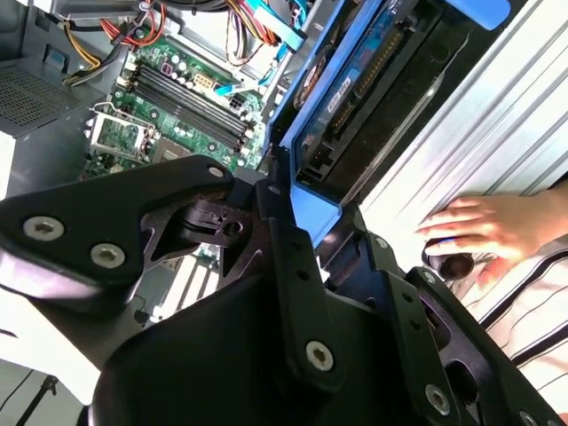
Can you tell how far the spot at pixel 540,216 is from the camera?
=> 42.4 centimeters.
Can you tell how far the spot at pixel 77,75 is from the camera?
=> 37.3 centimeters.
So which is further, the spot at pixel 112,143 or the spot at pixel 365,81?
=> The spot at pixel 112,143.
